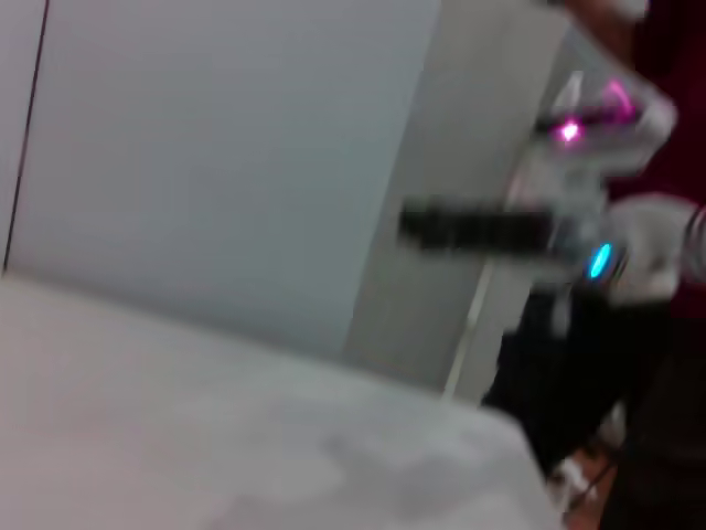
Question: How far is the surface at (x=151, y=96) from the surface at (x=122, y=398)? Answer in a sentence.
Answer: The vector from the surface at (x=151, y=96) to the surface at (x=122, y=398) has a length of 12.7 inches.

Question: How far away does the surface at (x=296, y=78) sit from the point where this was shot? Answer in a sentence.
Answer: In camera coordinates, the surface at (x=296, y=78) has a depth of 27.8 inches.

Question: Distance of the surface at (x=428, y=336) from the lens? Answer in a sentence.
Answer: The camera is separated from the surface at (x=428, y=336) by 71.9 inches.

Question: How much distance lies between the surface at (x=335, y=158) and the surface at (x=428, y=336), point to point? Answer in a sentence.
Answer: The surface at (x=335, y=158) and the surface at (x=428, y=336) sit about 45.7 inches from each other.

Question: Which of the surface at (x=151, y=96) and the surface at (x=122, y=398) is at the front, depth-wise? Answer in a sentence.
Answer: Of the surface at (x=151, y=96) and the surface at (x=122, y=398), the lower depth value goes to the surface at (x=122, y=398).

Question: Quick one: depth of the surface at (x=335, y=158)? Answer in a sentence.
Answer: The distance between the camera and the surface at (x=335, y=158) comes out to 28.9 inches.

Question: the depth at the surface at (x=316, y=275)? Answer in a sentence.
Answer: Looking through the camera, the surface at (x=316, y=275) is about 30.1 inches away.

Question: Tell me how far into the scene the surface at (x=78, y=93) sits, measured from the camera. Answer in a sentence.
Answer: The z-distance from the camera to the surface at (x=78, y=93) is 26.8 inches.

